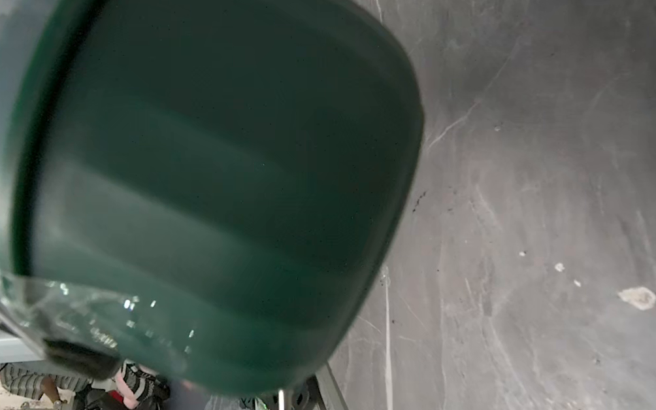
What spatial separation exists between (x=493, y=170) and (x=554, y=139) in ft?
0.125

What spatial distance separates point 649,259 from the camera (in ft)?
0.658

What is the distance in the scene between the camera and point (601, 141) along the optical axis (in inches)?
9.06

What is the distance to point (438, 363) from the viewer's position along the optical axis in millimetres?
280

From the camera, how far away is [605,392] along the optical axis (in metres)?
0.202

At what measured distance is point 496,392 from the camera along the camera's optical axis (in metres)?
0.243

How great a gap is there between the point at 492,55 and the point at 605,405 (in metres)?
0.199

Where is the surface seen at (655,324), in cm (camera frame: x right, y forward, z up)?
(12.9, 19.3, -4.5)

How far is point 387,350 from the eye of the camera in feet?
1.053

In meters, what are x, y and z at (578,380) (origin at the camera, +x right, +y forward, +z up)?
(0.110, 0.211, -0.074)

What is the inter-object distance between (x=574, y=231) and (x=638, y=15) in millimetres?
99

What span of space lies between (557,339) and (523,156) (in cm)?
9.5

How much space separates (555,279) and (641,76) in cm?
9.5

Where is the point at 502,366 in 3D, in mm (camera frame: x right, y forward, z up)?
(90, 244, -80)

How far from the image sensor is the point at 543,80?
0.874 feet

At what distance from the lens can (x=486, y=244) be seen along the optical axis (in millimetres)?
271

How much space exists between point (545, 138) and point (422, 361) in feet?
0.469

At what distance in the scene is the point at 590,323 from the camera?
0.213 meters
